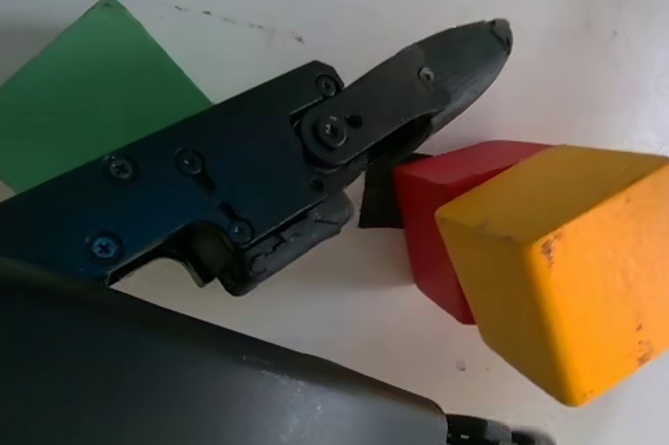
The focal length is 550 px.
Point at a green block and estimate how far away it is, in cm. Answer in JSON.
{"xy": [102, 87], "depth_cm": 12.1}
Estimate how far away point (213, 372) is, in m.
0.06
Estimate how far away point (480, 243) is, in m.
0.14
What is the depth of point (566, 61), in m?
0.21
